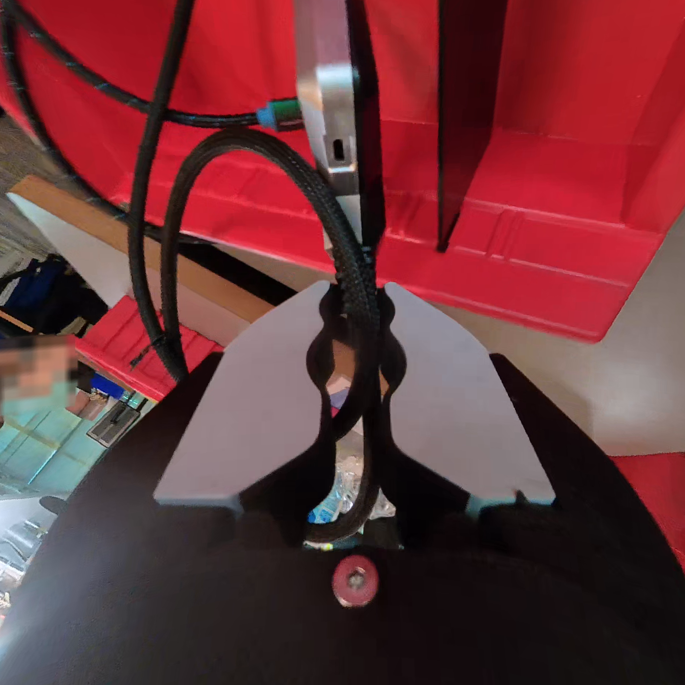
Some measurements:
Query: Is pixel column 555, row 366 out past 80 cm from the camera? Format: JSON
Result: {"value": false}
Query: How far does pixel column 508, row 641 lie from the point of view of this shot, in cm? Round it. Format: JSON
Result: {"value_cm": 5}
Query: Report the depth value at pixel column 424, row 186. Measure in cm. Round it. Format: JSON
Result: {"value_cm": 18}
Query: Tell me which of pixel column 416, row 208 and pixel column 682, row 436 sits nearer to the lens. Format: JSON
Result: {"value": "pixel column 416, row 208"}
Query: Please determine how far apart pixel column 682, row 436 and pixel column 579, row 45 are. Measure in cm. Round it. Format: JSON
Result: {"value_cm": 36}
